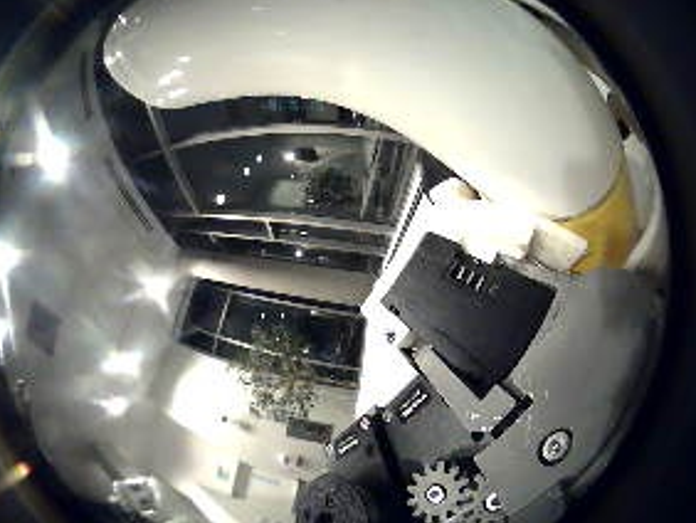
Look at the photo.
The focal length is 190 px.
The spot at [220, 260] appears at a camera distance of 2.9 metres.
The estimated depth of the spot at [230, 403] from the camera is 2.3 metres.
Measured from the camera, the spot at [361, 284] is 2.9 metres away.
